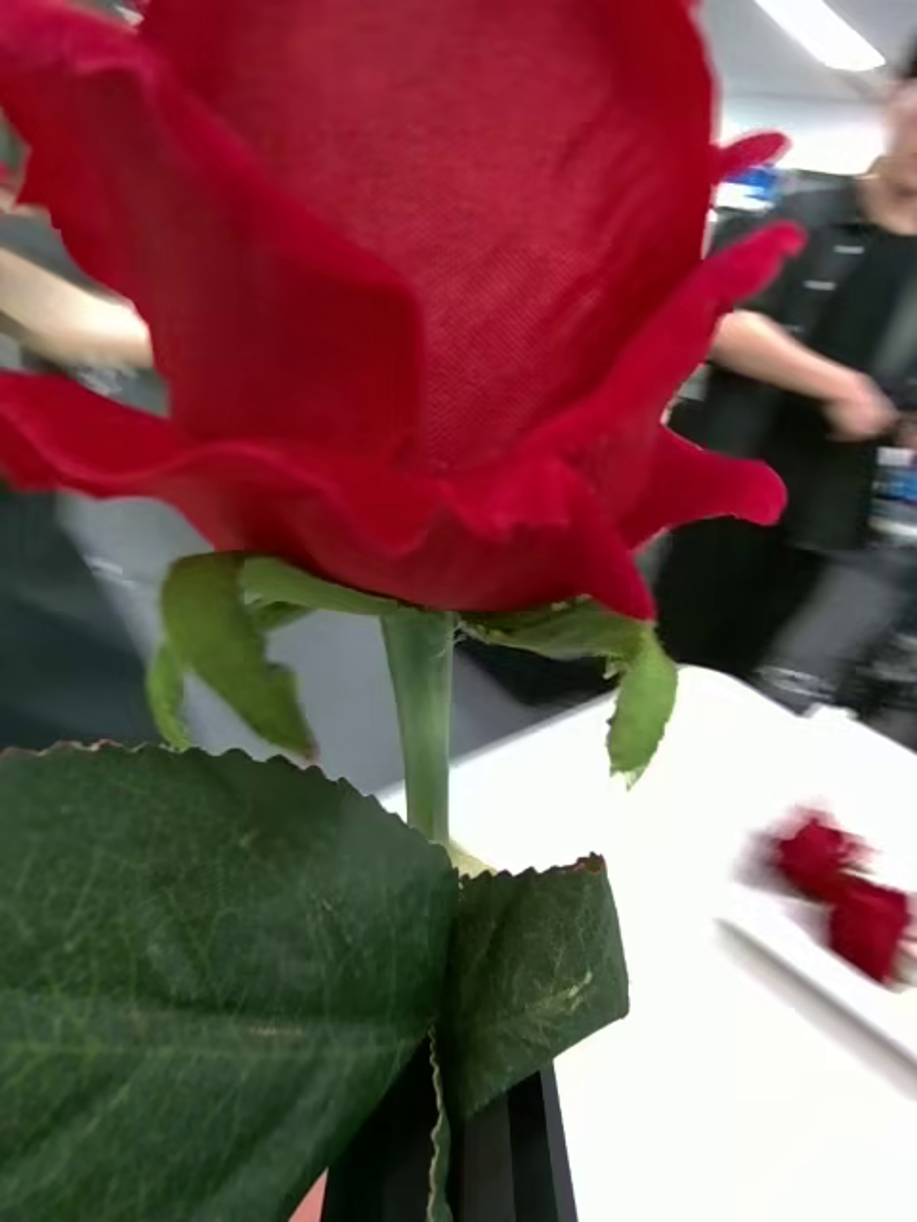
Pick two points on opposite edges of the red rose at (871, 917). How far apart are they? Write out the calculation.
True size ≈ 6.6 cm
Edge pixels: (855, 965), (882, 886)
Size in pixels = √((882 − 855)² + (965 − 886)²) = 83 px
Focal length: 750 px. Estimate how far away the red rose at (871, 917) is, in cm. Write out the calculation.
Depth = focal length × true size ÷ size in pixels = 750 × 6.6 ÷ 83 = 59.6 cm
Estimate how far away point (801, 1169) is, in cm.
46.6
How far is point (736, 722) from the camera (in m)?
0.96
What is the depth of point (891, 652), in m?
1.08
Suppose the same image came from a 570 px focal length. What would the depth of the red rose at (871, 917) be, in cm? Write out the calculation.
Depth = focal length × true size ÷ size in pixels = 570 × 6.6 ÷ 83 = 45.3 cm
